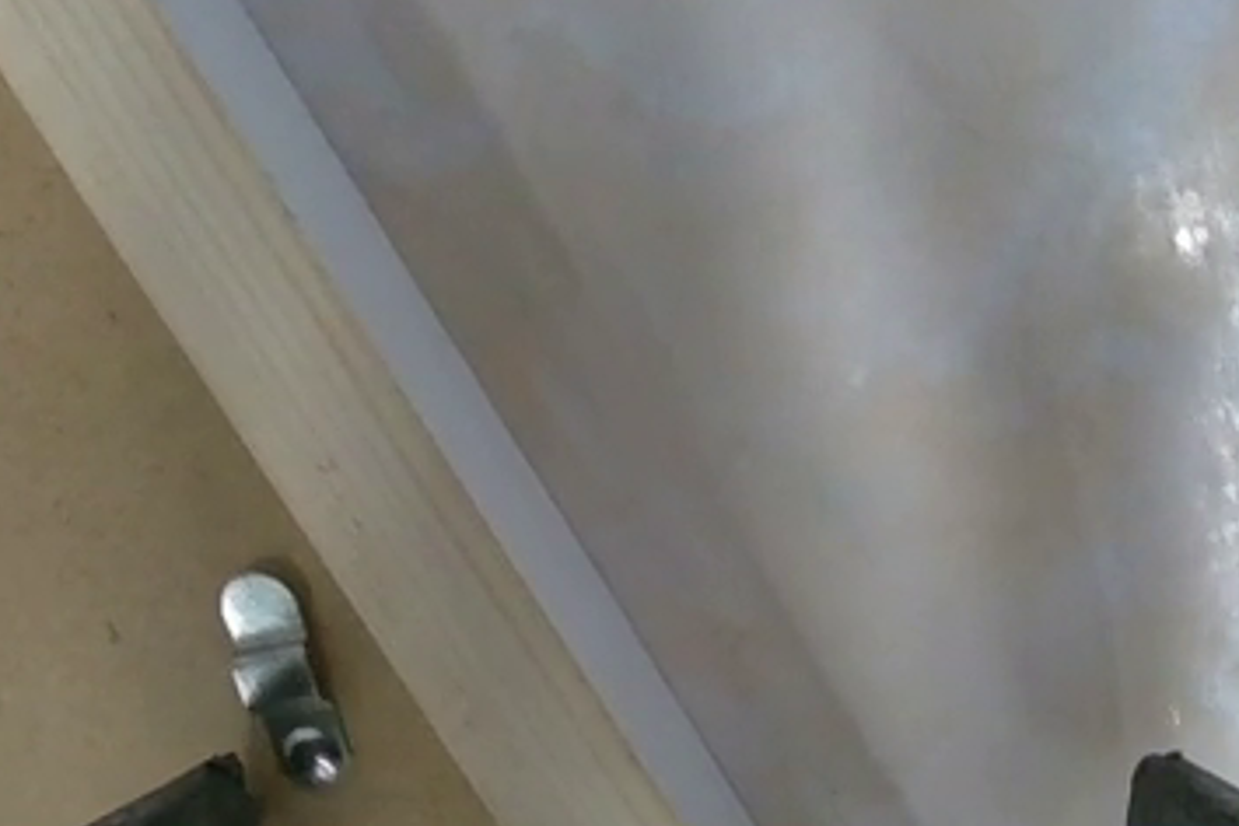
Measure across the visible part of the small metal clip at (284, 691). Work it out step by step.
Real size ≈ 2.3 cm
Edge pixels: (242, 579), (321, 789)
Size in the image = √((321 - 242)² + (789 - 579)²) = 224 px
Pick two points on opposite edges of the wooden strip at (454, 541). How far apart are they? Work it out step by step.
Real size ≈ 1.9 cm
Edge pixels: (358, 606), (535, 488)
Size in the image = √((535 - 358)² + (606 - 488)²) = 213 px
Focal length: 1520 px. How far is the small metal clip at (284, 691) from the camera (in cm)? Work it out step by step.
Depth = focal length × real size / size in the image = 1520 × 2.3 / 224 = 15.6 cm
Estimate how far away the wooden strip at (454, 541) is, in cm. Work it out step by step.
Depth = focal length × real size / size in the image = 1520 × 1.9 / 213 = 13.6 cm
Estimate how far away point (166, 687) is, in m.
0.15
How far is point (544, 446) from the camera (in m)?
0.15
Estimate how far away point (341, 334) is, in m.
0.13
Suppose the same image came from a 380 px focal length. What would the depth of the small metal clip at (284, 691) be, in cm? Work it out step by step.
Depth = focal length × real size / size in the image = 380 × 2.3 / 224 = 3.9 cm
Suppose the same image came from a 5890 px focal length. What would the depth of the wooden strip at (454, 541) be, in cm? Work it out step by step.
Depth = focal length × real size / size in the image = 5890 × 1.9 / 213 = 52.5 cm
